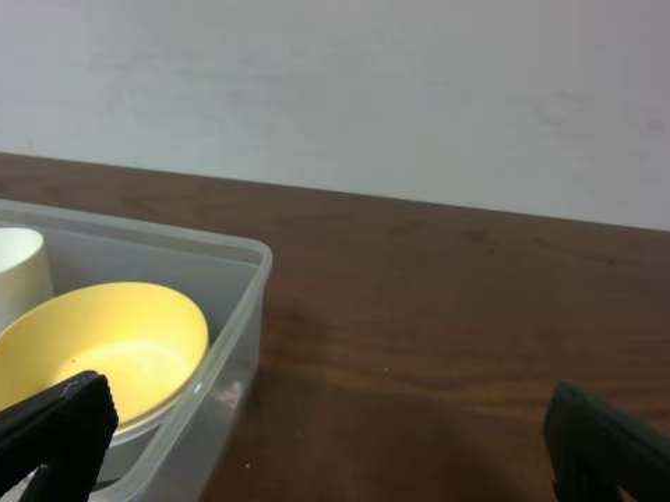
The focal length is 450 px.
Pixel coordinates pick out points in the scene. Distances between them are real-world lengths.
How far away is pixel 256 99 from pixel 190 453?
0.436 meters

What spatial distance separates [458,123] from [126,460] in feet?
1.536

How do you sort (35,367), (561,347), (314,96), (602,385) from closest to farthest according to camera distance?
(35,367)
(602,385)
(561,347)
(314,96)

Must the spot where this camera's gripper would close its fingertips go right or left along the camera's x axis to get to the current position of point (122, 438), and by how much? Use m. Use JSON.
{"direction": "left", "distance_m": 0.097}

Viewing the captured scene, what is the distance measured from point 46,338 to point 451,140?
0.452 m

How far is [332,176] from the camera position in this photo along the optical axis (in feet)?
1.925

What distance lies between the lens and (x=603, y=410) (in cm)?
7.9

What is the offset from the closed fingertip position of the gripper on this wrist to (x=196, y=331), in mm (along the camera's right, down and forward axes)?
(-85, 16, 188)

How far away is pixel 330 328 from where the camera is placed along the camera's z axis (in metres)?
0.378

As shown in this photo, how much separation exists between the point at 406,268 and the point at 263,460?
24.8 centimetres

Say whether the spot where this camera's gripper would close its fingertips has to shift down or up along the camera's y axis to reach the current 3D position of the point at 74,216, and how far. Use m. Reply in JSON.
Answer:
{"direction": "up", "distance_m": 0.058}

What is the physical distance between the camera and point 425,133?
540 millimetres

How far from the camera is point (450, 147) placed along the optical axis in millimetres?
543

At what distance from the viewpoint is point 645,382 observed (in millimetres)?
347

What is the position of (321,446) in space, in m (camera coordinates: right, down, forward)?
(-0.008, 0.122, 0.282)

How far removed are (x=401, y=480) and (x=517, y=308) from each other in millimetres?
211

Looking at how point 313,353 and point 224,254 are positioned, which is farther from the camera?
point 313,353

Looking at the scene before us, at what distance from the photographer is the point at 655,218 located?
0.549 meters

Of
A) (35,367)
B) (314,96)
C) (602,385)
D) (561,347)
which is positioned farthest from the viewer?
(314,96)

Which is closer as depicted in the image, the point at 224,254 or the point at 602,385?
the point at 224,254

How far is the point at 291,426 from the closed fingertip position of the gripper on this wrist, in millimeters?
215

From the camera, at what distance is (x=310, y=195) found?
59.3 cm

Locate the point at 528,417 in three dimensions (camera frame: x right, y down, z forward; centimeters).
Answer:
(13.2, 11.4, 31.2)

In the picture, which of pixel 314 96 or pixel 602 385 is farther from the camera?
pixel 314 96

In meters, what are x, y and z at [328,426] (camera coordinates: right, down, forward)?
(-0.004, 0.114, 0.295)

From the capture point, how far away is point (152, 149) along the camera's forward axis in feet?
2.011

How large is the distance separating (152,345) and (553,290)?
0.365 m
